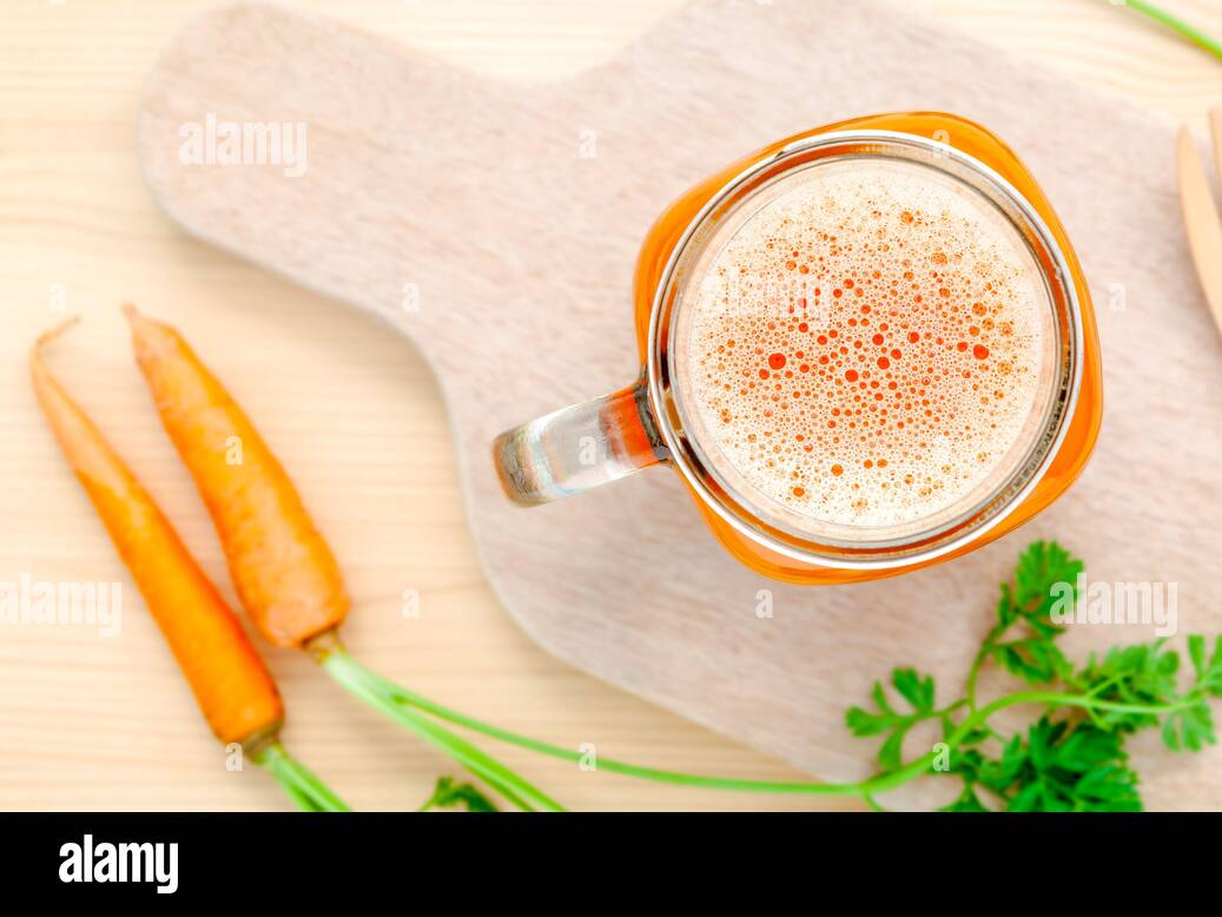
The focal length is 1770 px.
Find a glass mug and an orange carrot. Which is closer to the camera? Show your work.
Glass mug: at (849, 356), depth ≈ 30.8 cm
Orange carrot: at (167, 576), depth ≈ 35.9 cm
Comparison: 30.8 < 35.9
Closer: glass mug
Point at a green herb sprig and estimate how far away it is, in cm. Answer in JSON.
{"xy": [969, 726], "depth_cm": 33.5}
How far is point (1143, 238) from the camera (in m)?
0.349
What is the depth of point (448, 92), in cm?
35.3
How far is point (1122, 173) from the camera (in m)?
0.349
